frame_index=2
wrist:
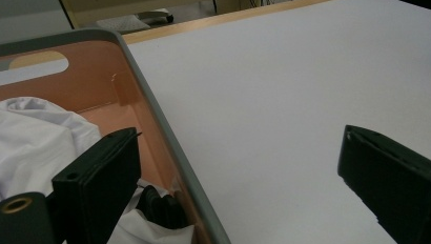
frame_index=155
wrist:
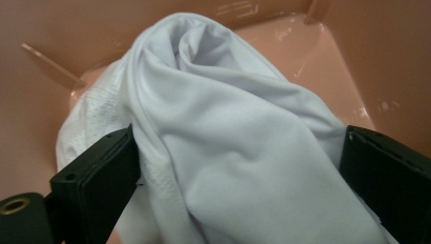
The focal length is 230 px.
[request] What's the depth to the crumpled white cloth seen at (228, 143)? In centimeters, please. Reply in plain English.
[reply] Estimated at 7.1 centimeters.
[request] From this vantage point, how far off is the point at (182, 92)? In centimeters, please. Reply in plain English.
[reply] About 7.3 centimeters from the camera.
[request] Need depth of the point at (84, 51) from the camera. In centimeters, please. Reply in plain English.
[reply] 13.5 centimeters, roughly.
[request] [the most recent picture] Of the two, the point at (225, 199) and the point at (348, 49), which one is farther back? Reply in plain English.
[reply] I think the point at (348, 49).
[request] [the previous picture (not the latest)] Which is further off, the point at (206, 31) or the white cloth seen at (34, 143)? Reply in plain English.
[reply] My answer is the point at (206, 31).
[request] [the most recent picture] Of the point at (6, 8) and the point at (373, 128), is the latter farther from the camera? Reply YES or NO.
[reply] YES
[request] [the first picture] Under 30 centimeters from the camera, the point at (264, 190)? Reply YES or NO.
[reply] YES
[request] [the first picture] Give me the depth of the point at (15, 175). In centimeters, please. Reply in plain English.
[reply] The depth is 15.2 centimeters.
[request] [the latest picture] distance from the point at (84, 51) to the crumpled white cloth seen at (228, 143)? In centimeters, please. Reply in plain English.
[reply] Just about 11.5 centimeters.
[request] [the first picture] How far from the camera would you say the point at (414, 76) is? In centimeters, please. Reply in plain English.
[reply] The point at (414, 76) sits about 31.2 centimeters away.
